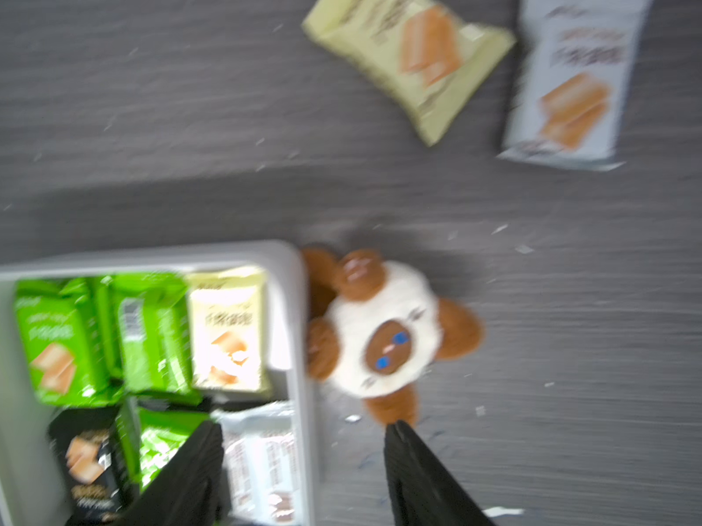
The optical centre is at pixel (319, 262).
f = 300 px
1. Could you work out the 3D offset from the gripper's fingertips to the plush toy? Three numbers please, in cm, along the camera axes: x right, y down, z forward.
(3.6, -2.1, 5.6)
